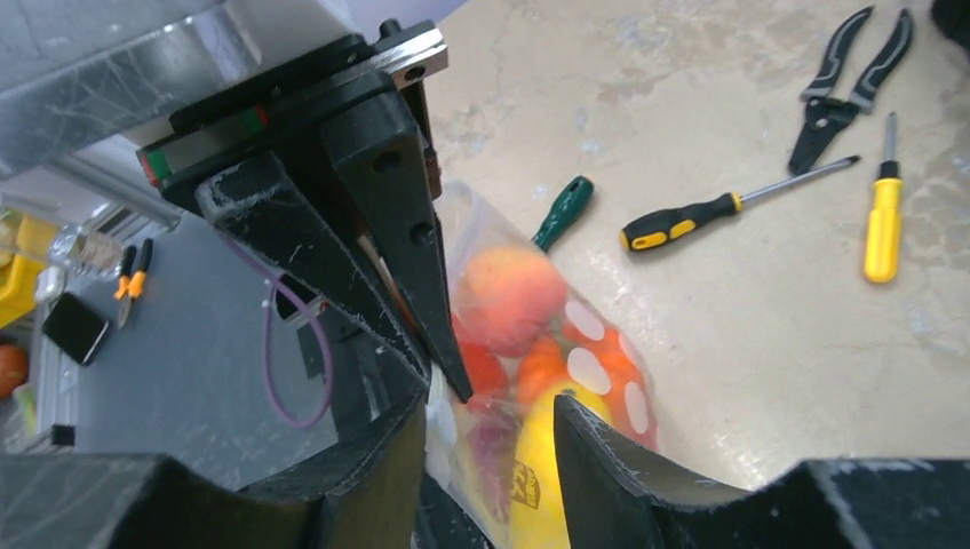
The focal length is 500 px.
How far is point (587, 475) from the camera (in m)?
0.092
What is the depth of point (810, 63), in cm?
45.2
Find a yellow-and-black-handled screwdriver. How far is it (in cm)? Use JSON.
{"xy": [661, 225], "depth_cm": 42.4}
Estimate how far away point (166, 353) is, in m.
0.654
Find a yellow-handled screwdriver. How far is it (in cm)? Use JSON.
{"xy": [883, 237], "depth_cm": 36.4}
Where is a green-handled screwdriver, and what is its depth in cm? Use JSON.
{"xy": [571, 203], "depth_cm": 47.3}
